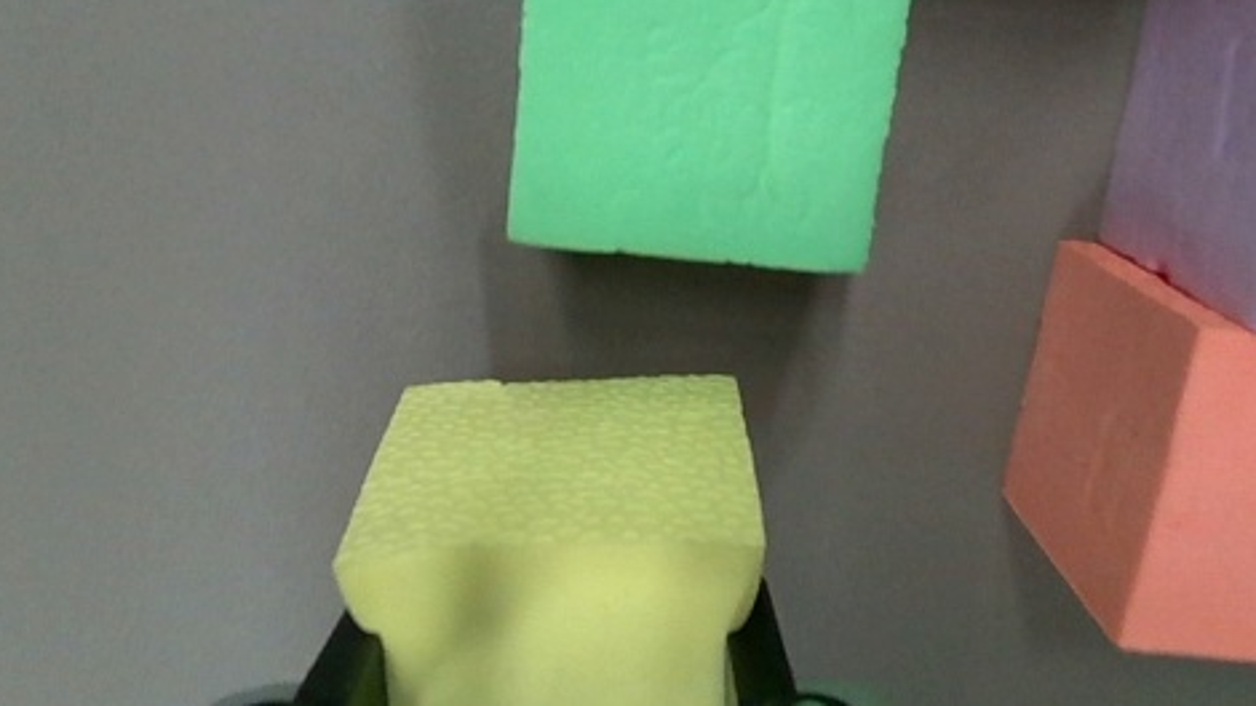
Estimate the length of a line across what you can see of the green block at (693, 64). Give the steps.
Actual span: about 5.8 cm
Edges: (523, 43), (894, 90)
Span in the image = sqrt((894 - 523)^2 + (90 - 43)^2) = 374 px
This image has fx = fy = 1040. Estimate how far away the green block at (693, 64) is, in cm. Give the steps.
Distance = focal length * actual span / span in the image = 1040 * 5.8 / 374 = 16.1 cm
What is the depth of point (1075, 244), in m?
0.227
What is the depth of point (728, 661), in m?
0.133
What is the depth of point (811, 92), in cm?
16.1
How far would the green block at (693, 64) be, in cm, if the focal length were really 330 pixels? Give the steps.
Distance = focal length * actual span / span in the image = 330 * 5.8 / 374 = 5.1 cm
